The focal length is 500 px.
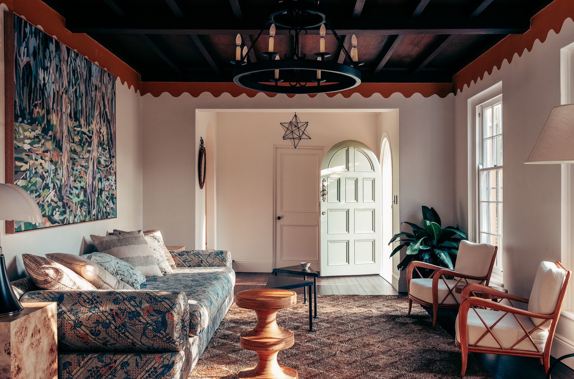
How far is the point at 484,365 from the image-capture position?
3706 mm

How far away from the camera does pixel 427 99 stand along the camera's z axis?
21.5 feet

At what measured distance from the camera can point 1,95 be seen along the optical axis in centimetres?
338

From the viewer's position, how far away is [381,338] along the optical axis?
14.5 ft

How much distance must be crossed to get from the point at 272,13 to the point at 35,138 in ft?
6.60

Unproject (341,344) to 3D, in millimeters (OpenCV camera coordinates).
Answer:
(470, 1325, 4225)

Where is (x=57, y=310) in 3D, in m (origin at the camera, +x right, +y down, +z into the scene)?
(-1.40, 0.74, 3.05)

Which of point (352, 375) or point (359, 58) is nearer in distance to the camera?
point (352, 375)

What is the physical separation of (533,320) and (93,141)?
404 cm

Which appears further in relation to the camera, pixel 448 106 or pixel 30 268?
pixel 448 106

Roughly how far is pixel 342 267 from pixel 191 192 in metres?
2.79

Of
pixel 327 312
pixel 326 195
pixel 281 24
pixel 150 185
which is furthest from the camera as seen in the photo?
pixel 326 195

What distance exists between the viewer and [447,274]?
16.1 ft

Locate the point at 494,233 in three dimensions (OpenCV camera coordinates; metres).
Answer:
(2.24, 0.47, 5.35)

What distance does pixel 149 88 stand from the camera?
650 cm

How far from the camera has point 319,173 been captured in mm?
8154

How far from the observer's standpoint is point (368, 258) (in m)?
8.05

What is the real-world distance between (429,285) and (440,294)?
14 centimetres

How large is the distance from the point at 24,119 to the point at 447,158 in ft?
16.1

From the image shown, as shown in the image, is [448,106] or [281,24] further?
[448,106]

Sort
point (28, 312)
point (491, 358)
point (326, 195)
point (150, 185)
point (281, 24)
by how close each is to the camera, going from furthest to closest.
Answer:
point (326, 195), point (150, 185), point (491, 358), point (281, 24), point (28, 312)

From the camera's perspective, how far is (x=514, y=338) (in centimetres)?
335

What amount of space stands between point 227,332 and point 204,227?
2.94 meters
